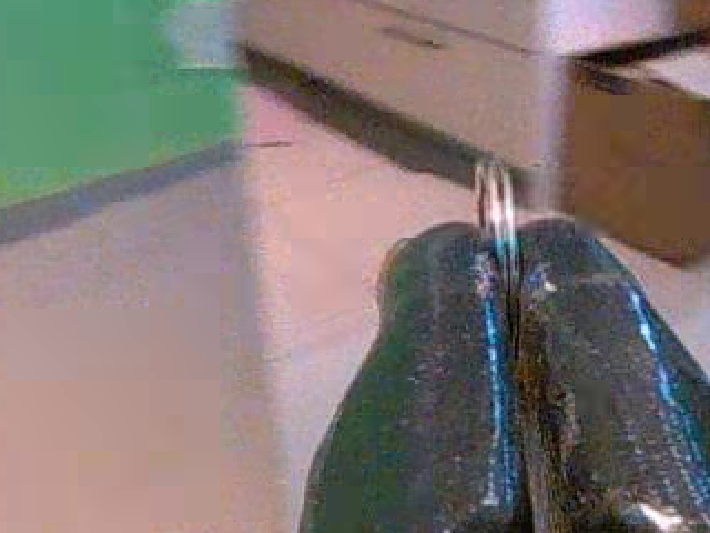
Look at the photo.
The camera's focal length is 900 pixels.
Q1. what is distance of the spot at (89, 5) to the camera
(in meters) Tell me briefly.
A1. Its depth is about 0.496 m.

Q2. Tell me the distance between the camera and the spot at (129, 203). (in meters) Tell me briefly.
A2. Roughly 0.555 m from the viewpoint.

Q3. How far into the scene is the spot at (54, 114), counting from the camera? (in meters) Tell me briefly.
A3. It's roughly 0.511 m from the lens.

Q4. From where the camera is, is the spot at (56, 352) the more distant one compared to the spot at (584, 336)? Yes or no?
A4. yes

